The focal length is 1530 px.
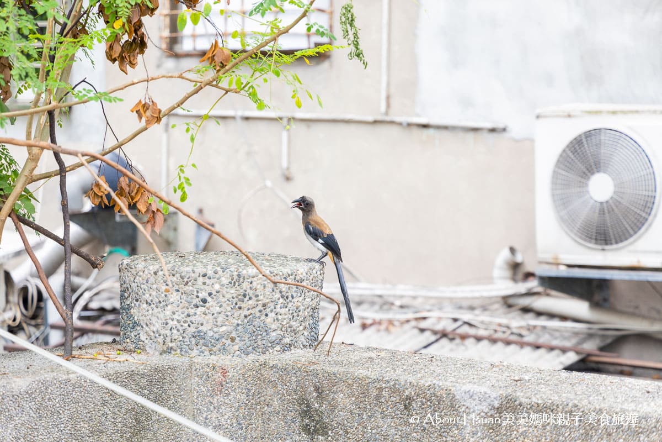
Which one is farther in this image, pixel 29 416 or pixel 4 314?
pixel 4 314

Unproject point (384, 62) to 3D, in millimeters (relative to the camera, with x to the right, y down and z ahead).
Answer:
(552, -1629, 15750)

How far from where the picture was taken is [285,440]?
4.87 meters

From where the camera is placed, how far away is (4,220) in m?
5.01

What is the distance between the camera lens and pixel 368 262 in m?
16.0

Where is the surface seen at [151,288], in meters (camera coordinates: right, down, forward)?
(-0.58, 0.22, 4.97)

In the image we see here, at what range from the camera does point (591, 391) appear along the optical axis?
4.42m

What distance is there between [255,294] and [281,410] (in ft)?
1.26

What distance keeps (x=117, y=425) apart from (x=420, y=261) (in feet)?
37.4

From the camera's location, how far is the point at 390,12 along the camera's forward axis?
15758 millimetres

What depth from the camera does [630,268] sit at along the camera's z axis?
11906mm

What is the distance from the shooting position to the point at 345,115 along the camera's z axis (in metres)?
16.1

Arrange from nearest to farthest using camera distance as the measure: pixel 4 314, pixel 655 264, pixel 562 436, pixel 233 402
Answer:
pixel 562 436 < pixel 233 402 < pixel 655 264 < pixel 4 314

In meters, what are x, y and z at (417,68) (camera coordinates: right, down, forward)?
(0.89, -1.56, 15.72)

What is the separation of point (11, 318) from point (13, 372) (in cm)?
1043

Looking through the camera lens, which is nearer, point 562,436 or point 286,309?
point 562,436

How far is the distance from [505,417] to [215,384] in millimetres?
1022

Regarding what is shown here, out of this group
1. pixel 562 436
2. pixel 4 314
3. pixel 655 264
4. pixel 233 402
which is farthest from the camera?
pixel 4 314

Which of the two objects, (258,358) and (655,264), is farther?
(655,264)

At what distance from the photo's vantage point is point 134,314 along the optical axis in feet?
16.8

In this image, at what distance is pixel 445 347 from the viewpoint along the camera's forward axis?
40.1ft

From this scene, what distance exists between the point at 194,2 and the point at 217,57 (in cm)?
50

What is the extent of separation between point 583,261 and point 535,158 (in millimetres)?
1030
